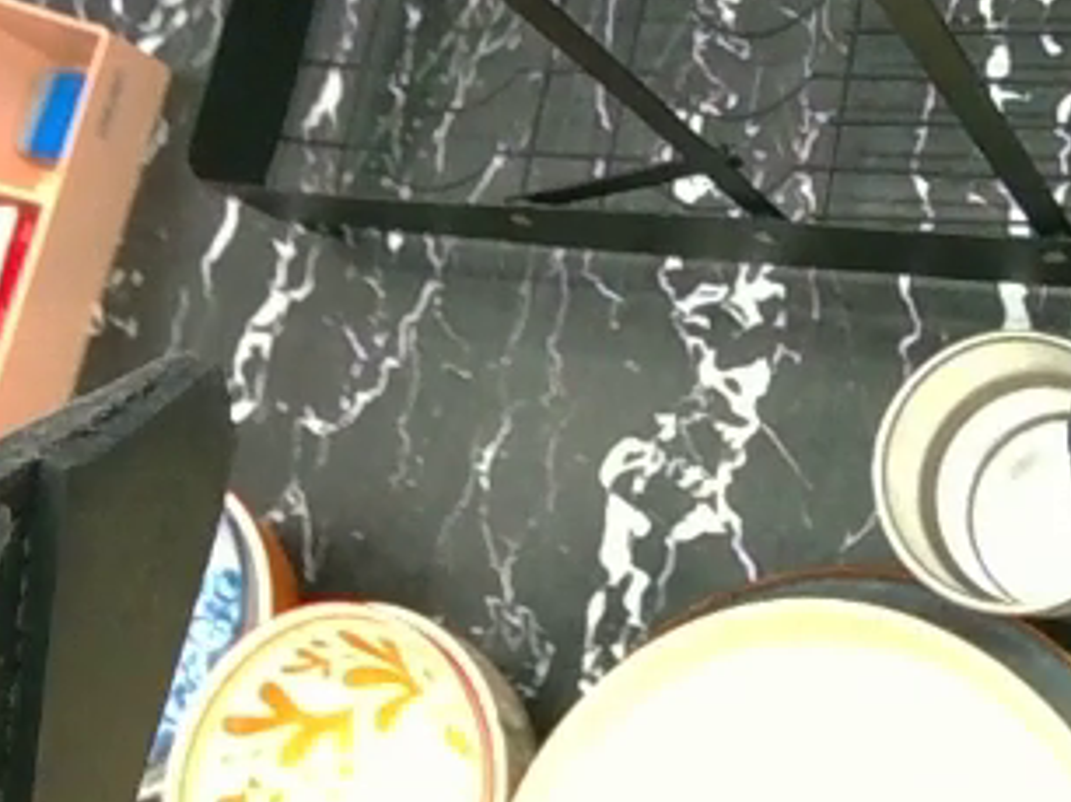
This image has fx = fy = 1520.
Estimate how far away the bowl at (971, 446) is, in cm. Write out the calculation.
Real size ≈ 7.8 cm
Edges: (977, 610), (990, 333)
Size in pixels = sqrt((990 - 977)^2 + (610 - 333)^2) = 277 px
Distance from the camera = focal length * real size / size in pixels = 1520 * 7.8 / 277 = 42.8 cm
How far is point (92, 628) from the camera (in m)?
0.118
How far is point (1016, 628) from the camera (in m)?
0.435
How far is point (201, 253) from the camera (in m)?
0.671
